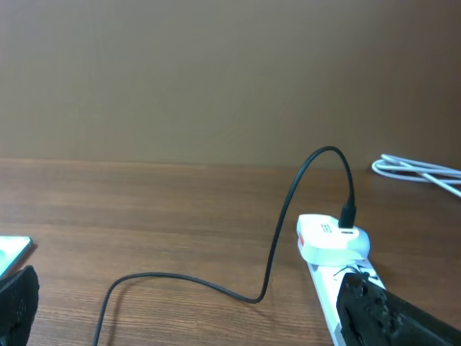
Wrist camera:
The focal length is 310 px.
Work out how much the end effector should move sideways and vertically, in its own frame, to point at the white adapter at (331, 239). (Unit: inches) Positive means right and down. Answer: 6.0, 5.3
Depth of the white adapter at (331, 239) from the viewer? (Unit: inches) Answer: 13.2
